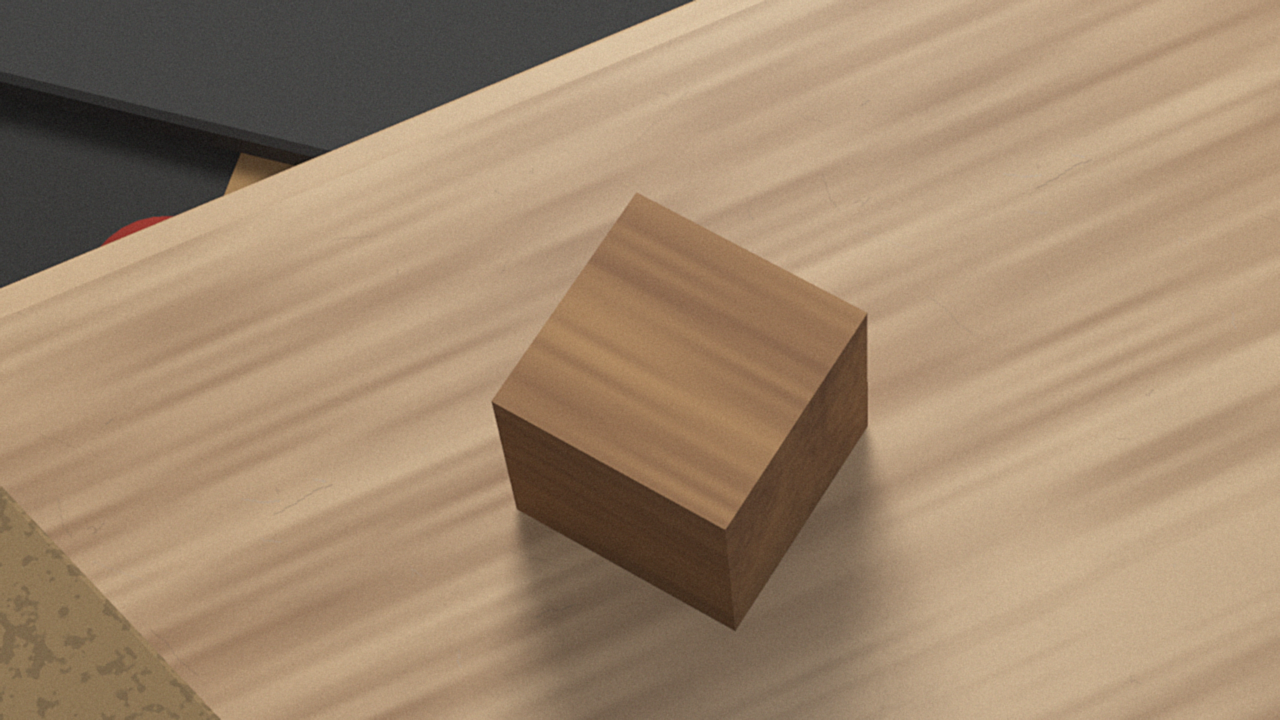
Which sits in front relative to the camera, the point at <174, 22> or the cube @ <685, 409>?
the cube @ <685, 409>
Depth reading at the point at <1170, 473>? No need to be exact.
0.54 meters
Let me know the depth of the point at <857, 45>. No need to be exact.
0.58 meters
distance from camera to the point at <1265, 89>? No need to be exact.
0.57 meters
